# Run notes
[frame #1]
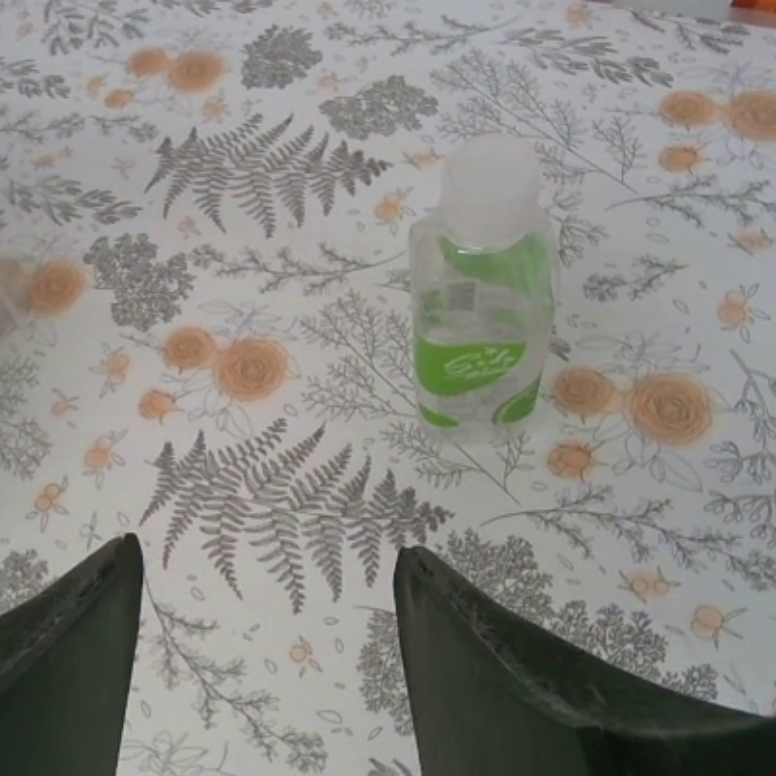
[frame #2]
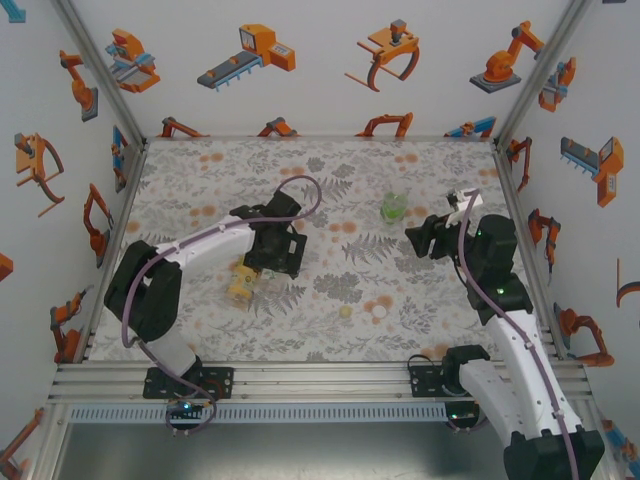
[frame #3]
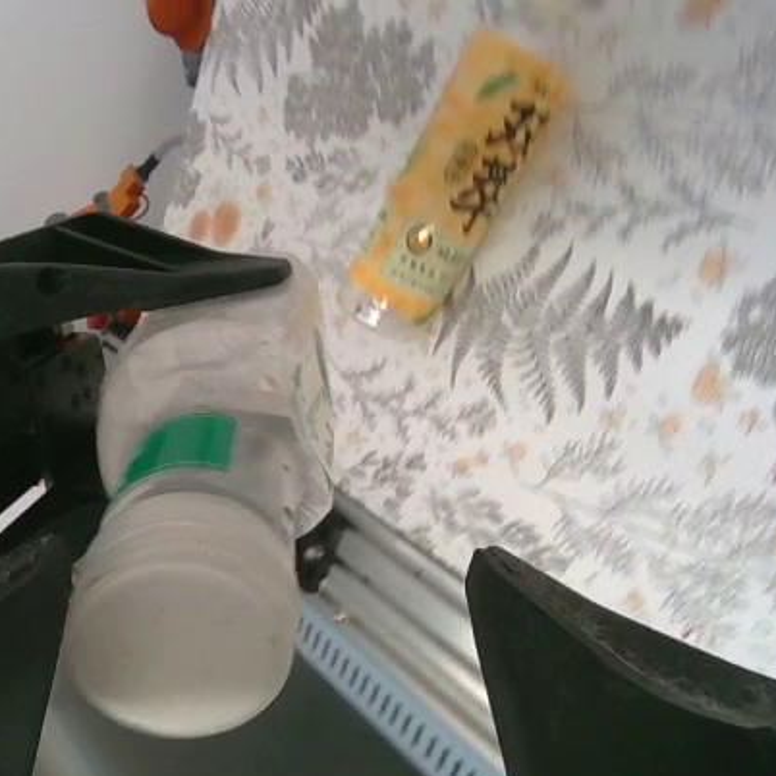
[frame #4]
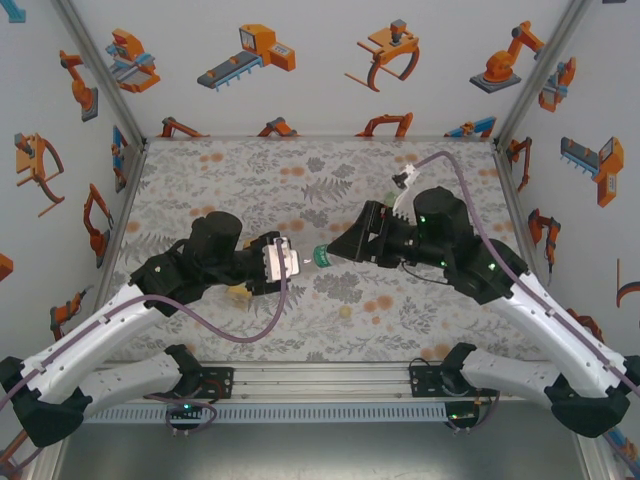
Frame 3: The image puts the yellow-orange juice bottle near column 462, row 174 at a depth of 17 in.
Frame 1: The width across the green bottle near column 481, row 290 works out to 2 in.
